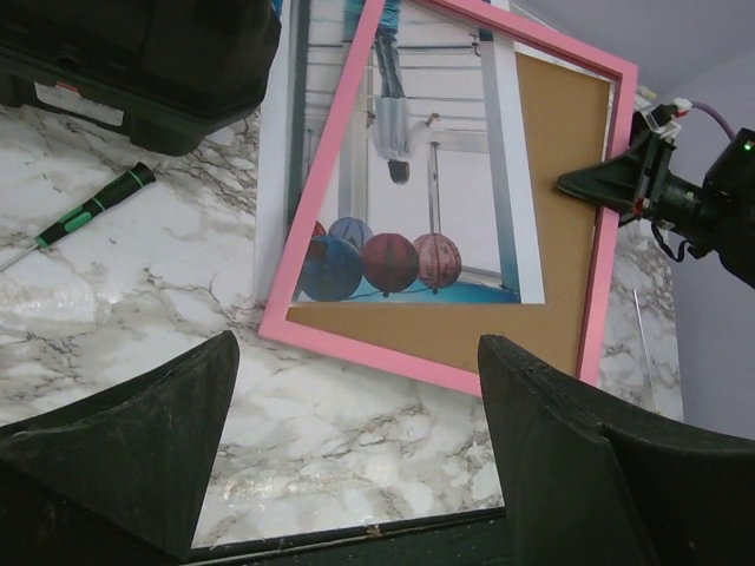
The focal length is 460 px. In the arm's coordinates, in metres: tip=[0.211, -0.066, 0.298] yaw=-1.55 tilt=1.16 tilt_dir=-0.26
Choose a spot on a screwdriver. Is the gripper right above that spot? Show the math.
Screwdriver: at (139, 176)
Going straight down, the gripper lands at: (191, 371)
Error right in the picture ≈ -0.055 m
Error up in the picture ≈ 0.156 m
Picture right, in the arm's axes = (cos(yaw), sin(yaw)) = (cos(-1.55), sin(-1.55)) = (0.021, -1.000)
Picture up, in the arm's axes = (-sin(yaw), cos(yaw)) = (1.000, 0.021)
Move = error right * picture right + error up * picture up = -0.055 * (0.021, -1.000) + 0.156 * (1.000, 0.021) = (0.155, 0.058) m
Goal = tip + move = (0.211, -0.066) + (0.155, 0.058) = (0.366, -0.008) m
Length of the move = sqrt(0.155^2 + 0.058^2) = 0.165 m
Lined up (within 0.02 m)? 0.165 >= 0.02, so no
